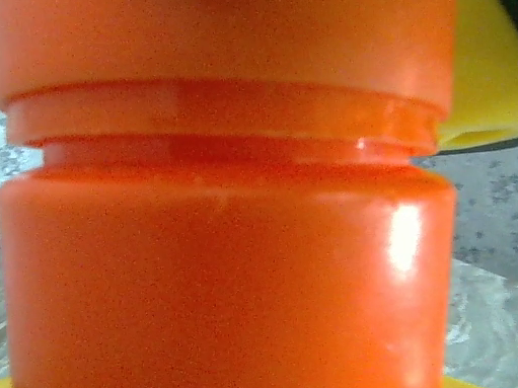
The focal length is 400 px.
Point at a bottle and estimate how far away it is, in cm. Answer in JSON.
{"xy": [227, 235], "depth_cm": 4.3}
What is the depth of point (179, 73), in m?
0.04
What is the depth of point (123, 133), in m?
0.05
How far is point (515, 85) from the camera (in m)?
0.06
